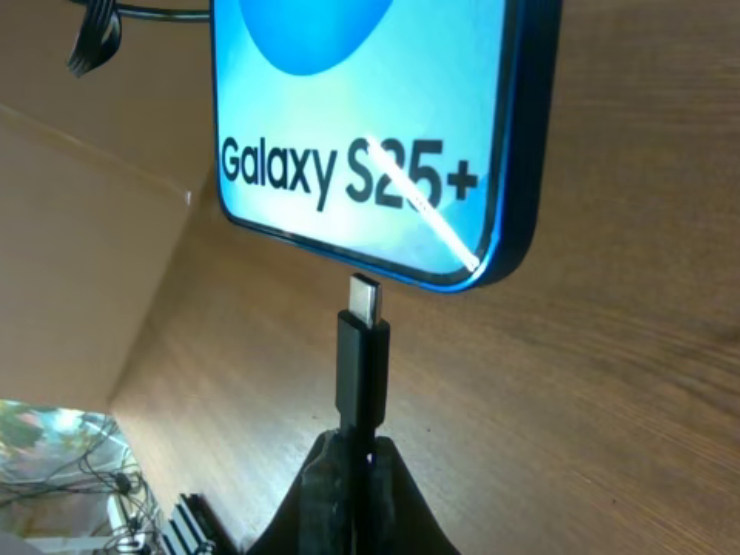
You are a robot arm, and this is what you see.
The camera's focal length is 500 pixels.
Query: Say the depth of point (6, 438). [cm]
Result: 231.6 cm
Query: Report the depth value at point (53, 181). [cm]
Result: 70.9 cm
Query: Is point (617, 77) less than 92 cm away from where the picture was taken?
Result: Yes
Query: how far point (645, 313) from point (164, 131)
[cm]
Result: 72.1 cm
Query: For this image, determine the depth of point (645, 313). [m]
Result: 0.316 m
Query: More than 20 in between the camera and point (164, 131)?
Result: Yes
